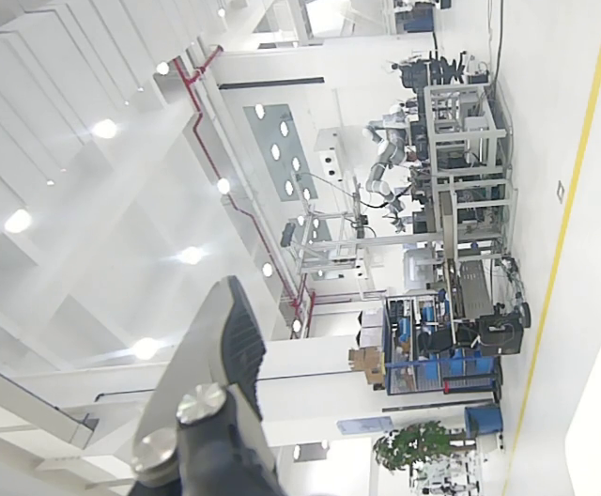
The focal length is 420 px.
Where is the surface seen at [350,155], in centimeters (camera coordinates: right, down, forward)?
(80.4, -138.7, 639.3)

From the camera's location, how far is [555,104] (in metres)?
2.363

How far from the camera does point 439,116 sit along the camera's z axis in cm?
421.1

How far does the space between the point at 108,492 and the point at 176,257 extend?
312.4 centimetres

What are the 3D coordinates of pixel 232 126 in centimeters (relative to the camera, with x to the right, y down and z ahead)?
(-83.4, -173.1, 660.7)

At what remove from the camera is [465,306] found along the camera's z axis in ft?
13.865

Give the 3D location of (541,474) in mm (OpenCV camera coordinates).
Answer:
(2143, 2093, 3315)

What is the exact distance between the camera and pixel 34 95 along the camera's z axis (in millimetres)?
3740

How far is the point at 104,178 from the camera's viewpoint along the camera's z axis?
209.80 inches

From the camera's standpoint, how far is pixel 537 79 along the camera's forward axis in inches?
105.71

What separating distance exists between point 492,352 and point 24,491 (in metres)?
5.412

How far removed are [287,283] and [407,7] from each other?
15.254ft

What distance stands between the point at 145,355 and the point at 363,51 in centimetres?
497.2

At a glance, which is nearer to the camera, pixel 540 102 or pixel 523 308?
pixel 540 102

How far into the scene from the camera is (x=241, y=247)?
7275 mm

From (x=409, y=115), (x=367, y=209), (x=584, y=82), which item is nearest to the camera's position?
(x=584, y=82)

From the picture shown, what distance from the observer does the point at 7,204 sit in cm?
378.9

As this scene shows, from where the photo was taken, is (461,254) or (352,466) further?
(352,466)

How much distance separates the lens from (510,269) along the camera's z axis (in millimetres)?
3792

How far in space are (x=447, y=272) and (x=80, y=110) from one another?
343.6 cm

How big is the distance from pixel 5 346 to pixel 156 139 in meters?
2.574

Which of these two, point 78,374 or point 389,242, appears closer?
point 389,242

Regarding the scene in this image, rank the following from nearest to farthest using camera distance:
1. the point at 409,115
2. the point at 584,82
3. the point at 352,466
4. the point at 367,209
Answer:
the point at 584,82
the point at 409,115
the point at 367,209
the point at 352,466
